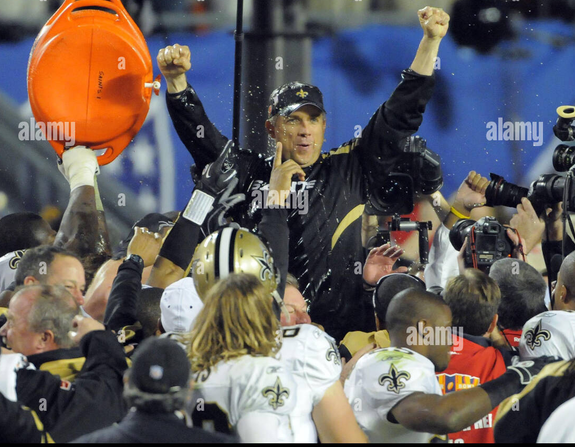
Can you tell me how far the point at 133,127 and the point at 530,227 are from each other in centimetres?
191

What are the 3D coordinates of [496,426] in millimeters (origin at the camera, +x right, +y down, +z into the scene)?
(541, 525, 4975)

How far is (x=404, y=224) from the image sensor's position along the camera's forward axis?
25.8 ft

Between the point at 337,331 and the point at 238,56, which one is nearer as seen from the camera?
the point at 337,331

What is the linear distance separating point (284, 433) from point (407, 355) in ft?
2.44

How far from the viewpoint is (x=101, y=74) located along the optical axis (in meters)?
7.90

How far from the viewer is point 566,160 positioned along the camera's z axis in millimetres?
8458

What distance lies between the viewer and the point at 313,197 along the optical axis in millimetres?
7407

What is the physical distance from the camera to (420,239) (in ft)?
25.9

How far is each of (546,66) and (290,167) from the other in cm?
703

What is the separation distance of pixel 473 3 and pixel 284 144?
617 centimetres

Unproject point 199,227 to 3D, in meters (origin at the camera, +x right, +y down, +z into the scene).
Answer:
(-0.31, 0.01, 6.79)

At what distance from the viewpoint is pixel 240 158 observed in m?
7.64

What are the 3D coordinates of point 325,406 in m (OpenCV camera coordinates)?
(0.10, 0.47, 4.90)

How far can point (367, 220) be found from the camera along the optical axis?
956 cm

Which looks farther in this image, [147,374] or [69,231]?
[69,231]

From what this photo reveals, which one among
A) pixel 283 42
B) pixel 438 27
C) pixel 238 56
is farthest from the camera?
pixel 283 42

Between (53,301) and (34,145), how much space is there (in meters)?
8.76

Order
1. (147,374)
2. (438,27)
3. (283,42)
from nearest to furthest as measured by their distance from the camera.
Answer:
(147,374) → (438,27) → (283,42)

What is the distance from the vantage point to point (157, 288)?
6.61m

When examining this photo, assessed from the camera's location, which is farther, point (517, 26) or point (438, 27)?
point (517, 26)

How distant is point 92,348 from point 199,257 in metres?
0.41
